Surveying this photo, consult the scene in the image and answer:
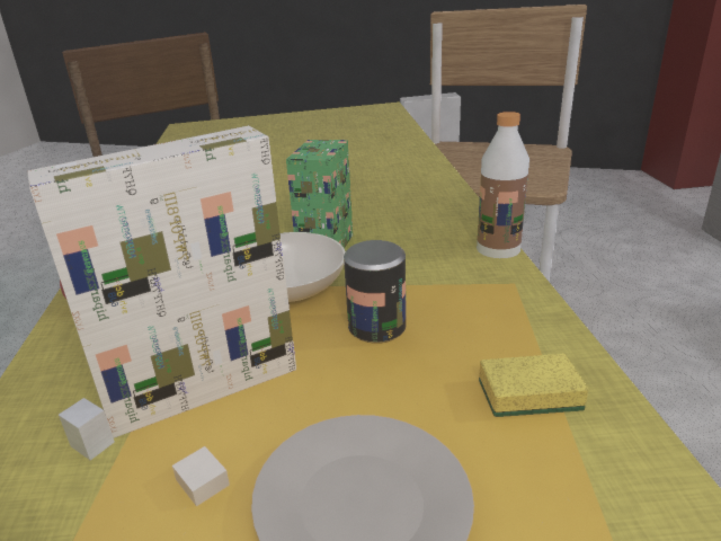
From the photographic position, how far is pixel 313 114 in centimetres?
176.4

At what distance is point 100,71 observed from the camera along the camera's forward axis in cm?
162.2

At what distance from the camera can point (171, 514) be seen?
506 millimetres

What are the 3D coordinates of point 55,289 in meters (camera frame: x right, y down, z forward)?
(-1.153, 0.071, 2.101)

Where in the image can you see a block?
(201, 476)

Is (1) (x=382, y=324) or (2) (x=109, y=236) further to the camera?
(1) (x=382, y=324)

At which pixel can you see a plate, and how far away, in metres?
[362, 490], 0.521 metres

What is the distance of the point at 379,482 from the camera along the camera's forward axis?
52.8 centimetres

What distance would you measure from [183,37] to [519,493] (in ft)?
5.285

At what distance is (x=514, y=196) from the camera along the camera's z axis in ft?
2.801

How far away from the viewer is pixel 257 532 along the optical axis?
1.541ft

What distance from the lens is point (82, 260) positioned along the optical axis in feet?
1.638

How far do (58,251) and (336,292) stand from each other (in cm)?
41.8

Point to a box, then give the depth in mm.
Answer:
(171, 271), 548 mm

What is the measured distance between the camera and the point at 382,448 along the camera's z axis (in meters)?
0.560

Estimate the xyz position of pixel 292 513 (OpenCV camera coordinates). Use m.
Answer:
(-0.059, 0.210, 0.497)

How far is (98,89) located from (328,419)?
145.8cm

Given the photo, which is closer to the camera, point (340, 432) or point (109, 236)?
point (109, 236)

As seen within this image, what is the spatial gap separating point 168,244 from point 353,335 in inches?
11.07
